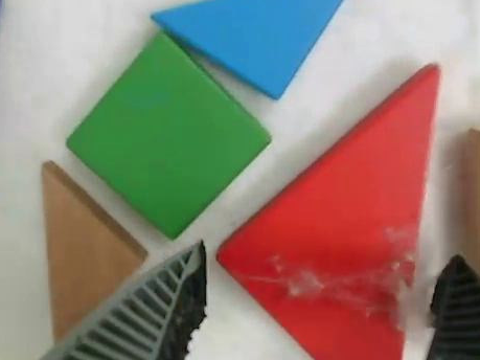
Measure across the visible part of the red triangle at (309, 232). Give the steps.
Real span ≈ 4.3 cm
Edges: (246, 224), (415, 247)
Span in pixels = √((415 − 246)² + (247 − 224)²) = 171 px
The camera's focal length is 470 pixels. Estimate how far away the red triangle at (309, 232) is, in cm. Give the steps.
Depth = focal length × real span ÷ span in pixels = 470 × 4.3 ÷ 171 = 11.8 cm
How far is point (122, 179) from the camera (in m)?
0.11
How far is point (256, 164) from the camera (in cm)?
12.1
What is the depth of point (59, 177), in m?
0.12
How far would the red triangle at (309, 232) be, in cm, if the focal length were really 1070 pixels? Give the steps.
Depth = focal length × real span ÷ span in pixels = 1070 × 4.3 ÷ 171 = 26.9 cm
